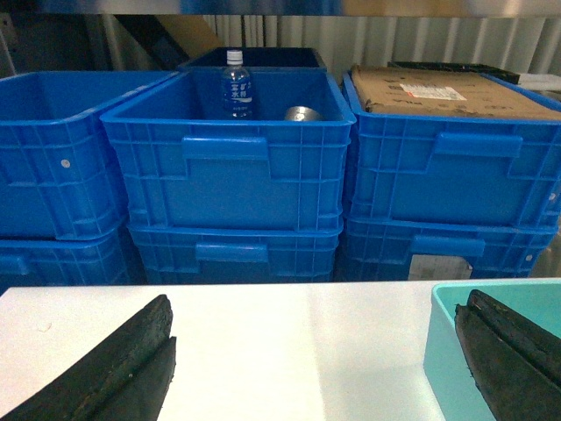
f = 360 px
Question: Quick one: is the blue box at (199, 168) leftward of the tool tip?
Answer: yes

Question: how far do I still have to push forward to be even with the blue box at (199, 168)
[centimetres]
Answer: 35 centimeters

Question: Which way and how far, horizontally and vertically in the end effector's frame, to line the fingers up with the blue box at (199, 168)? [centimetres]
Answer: left by 12 centimeters, down by 11 centimeters

